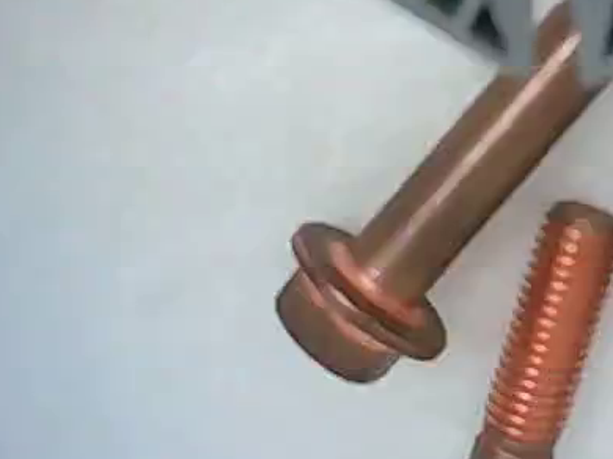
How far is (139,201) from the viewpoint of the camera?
0.183 metres

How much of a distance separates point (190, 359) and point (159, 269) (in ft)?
0.079

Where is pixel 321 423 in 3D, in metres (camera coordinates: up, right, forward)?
(-0.044, 0.003, 0.165)

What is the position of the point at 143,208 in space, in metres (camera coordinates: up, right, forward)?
(0.005, -0.041, 0.183)

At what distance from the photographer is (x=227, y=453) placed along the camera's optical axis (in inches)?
6.40

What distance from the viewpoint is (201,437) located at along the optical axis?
0.163 metres

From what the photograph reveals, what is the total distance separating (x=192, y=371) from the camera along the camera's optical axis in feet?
0.552

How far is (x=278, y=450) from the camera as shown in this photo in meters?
0.163

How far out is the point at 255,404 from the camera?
16.6cm

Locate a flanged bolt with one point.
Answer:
(440, 209)

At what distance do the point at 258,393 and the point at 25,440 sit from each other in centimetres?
5.2

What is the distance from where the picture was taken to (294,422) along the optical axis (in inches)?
6.50

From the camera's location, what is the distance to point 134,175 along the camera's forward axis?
0.185 m
